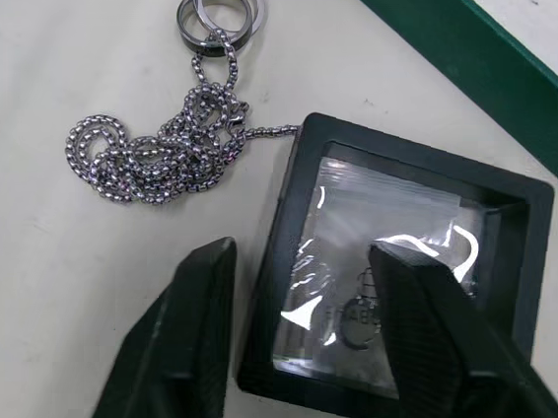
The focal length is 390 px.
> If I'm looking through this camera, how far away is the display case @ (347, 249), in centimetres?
10.4 centimetres
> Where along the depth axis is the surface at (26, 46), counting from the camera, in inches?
4.3 inches
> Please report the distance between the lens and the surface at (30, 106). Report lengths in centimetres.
10.7 centimetres
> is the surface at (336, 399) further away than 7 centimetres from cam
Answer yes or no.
Yes
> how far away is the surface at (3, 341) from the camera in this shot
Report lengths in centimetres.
9.4 centimetres
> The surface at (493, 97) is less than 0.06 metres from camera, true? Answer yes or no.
No
